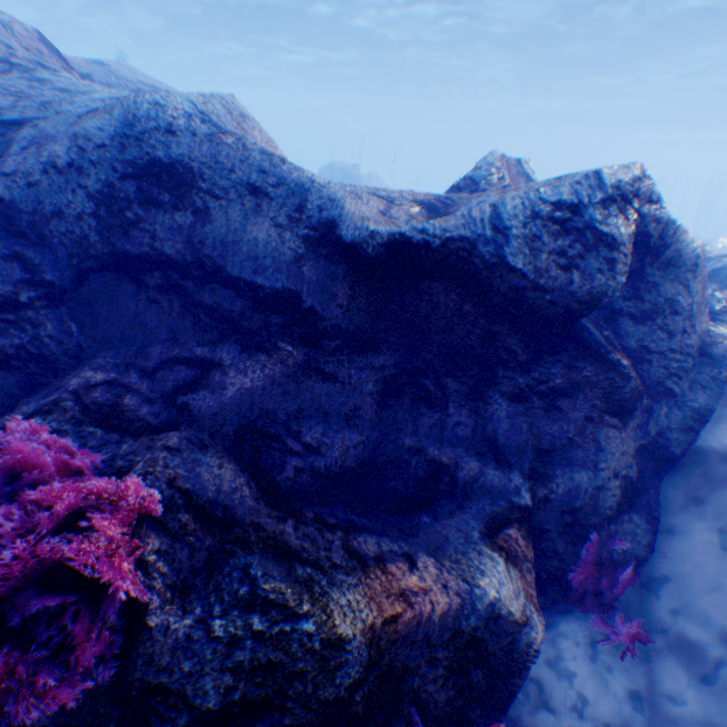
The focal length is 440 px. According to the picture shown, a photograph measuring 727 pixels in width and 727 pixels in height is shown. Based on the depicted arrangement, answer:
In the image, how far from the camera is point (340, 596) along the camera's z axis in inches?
91.2

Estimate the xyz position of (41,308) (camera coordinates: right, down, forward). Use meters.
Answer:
(-2.64, -0.44, 3.62)

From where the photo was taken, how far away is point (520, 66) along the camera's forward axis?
32.5 m

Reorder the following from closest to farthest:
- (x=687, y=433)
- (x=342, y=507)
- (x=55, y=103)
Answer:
(x=342, y=507) → (x=687, y=433) → (x=55, y=103)

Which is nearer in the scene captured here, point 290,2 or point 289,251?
point 289,251

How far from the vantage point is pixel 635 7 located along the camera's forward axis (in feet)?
71.2

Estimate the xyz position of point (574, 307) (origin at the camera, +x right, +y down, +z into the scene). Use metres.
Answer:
(1.64, -0.43, 3.44)

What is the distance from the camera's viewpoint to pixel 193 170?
12.5 feet

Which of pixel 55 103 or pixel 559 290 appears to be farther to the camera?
pixel 55 103

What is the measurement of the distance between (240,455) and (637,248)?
384 cm

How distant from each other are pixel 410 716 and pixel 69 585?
6.63ft

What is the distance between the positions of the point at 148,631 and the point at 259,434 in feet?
5.57

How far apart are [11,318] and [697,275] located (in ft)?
20.1

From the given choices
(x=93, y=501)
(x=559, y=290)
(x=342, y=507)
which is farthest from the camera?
(x=342, y=507)

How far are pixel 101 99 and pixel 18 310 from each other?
2.71m

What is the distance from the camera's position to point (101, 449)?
287 centimetres

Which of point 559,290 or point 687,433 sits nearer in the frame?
point 559,290

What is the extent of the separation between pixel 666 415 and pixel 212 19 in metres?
36.1

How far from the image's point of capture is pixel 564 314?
3480 mm

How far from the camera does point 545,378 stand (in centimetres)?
376

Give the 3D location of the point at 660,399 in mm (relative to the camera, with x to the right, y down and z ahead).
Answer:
(2879, 354, 4240)

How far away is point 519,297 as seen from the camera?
3403 mm

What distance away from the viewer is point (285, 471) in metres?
3.43
